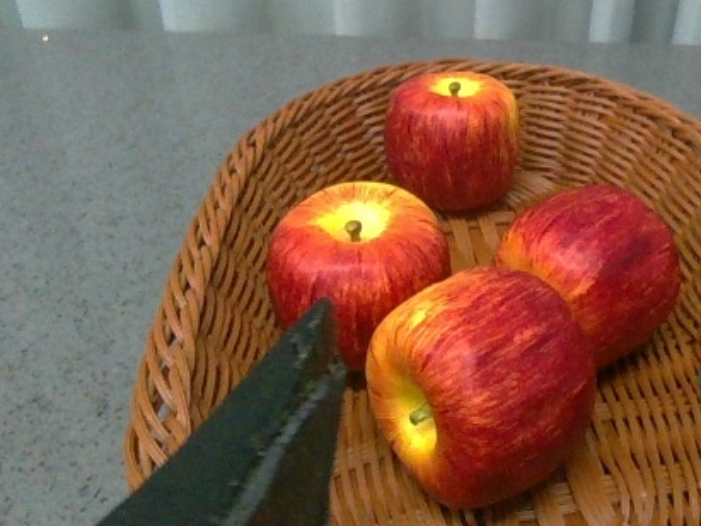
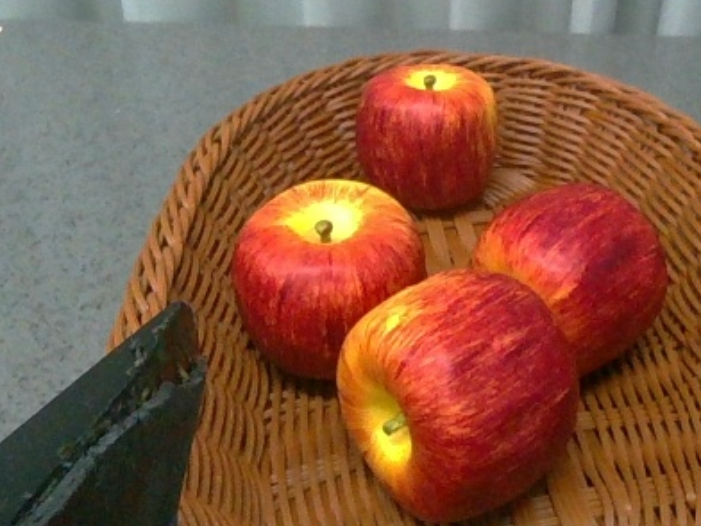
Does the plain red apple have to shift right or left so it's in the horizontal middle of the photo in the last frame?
left
